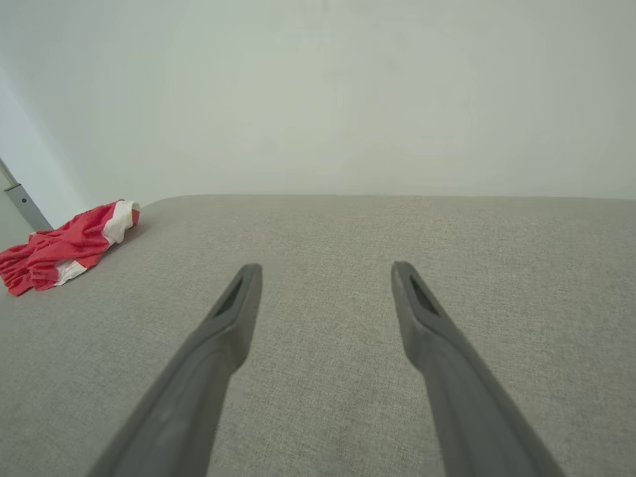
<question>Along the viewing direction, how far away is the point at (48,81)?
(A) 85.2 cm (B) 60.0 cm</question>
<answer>A</answer>
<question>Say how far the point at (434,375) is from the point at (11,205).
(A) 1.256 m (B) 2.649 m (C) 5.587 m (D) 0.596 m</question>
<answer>A</answer>
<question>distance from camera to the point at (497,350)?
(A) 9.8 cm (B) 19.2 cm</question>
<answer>B</answer>
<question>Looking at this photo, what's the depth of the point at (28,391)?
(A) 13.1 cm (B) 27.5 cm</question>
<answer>B</answer>
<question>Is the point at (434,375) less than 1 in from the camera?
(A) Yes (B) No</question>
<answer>B</answer>
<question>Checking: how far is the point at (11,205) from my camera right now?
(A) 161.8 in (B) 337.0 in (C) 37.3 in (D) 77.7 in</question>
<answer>C</answer>
